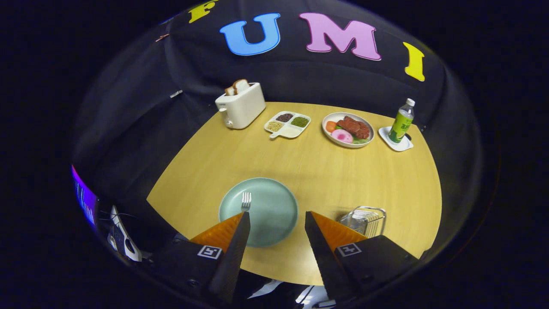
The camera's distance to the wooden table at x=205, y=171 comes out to 45.0 centimeters.
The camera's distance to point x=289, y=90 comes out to 64.7 centimeters.
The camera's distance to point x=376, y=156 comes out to 38.2 centimeters.
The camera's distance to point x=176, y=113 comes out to 76.4 centimeters.
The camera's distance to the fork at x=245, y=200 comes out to 34.8 centimeters.
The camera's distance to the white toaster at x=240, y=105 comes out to 50.3 centimeters.
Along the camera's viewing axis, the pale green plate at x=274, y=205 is 33.1 centimeters out.
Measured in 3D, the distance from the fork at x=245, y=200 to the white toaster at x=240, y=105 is 40.4 centimeters.
